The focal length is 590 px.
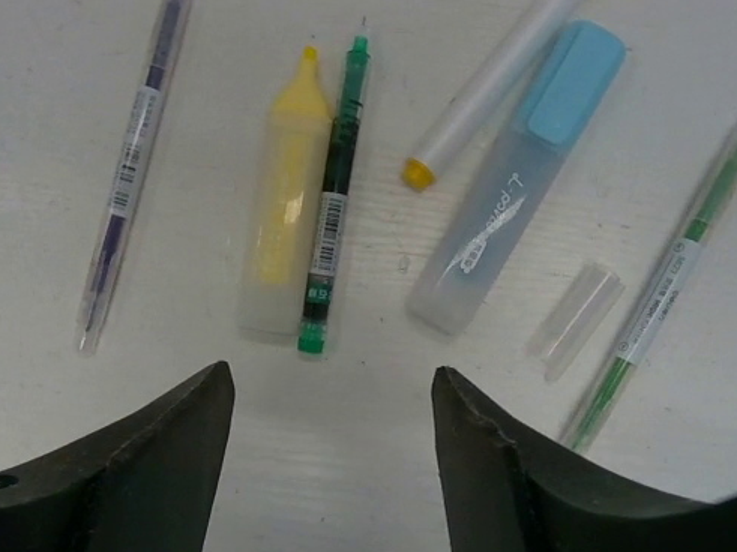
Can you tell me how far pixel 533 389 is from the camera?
0.714 feet

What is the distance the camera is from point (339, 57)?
0.733ft

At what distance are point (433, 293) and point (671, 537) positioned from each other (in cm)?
16.6

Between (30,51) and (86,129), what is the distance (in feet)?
0.122

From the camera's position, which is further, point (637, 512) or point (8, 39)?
point (8, 39)

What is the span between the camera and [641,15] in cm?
22.1

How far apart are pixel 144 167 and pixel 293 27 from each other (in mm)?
76

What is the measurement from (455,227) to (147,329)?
12.2 cm

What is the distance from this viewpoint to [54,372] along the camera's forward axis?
8.77 inches

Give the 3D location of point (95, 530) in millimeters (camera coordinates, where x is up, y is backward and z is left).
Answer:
(-31, -69, 34)

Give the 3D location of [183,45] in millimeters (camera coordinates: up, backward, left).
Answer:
(87, -225, 70)

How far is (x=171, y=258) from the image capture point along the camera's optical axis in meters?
0.223

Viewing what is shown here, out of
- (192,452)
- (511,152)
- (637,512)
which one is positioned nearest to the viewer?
(637,512)

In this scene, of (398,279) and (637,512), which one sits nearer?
(637,512)

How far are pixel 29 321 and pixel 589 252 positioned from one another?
0.705 feet

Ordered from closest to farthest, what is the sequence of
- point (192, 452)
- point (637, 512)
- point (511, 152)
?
point (637, 512), point (192, 452), point (511, 152)

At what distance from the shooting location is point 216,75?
224mm

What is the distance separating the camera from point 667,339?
217 mm

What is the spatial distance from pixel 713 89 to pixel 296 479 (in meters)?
0.211

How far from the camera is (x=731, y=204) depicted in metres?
0.218

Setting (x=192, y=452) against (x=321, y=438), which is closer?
(x=192, y=452)

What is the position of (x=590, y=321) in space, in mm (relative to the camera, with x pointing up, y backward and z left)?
(-17, -217, -82)

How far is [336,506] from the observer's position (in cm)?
21.8
